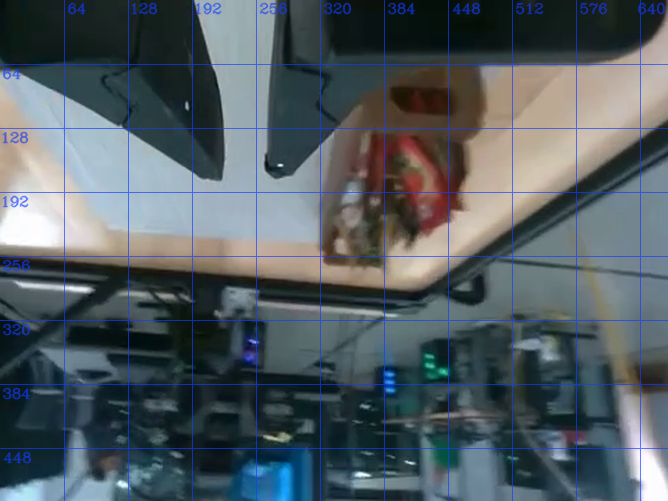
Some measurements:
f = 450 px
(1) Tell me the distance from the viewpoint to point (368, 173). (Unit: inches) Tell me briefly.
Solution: 12.9 in, roughly.
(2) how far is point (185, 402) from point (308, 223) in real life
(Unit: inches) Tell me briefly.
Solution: It comes to 9.8 in.
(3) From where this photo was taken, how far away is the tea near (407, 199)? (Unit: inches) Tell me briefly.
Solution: Its depth is about 12.8 in.
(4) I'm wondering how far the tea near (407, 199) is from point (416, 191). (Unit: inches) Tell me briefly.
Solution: ~0.7 in
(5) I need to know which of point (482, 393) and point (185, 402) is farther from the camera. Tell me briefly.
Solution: It's point (482, 393).
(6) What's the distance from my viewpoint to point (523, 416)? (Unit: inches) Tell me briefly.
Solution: 163.0 in, roughly.
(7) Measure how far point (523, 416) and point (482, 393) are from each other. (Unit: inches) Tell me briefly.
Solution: I'd say 16.3 in.
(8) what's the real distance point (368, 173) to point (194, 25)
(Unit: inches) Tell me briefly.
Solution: 9.9 in
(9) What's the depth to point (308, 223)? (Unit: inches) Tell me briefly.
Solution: Point (308, 223) sits about 21.3 in away.
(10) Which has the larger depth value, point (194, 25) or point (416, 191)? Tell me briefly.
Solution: My answer is point (416, 191).
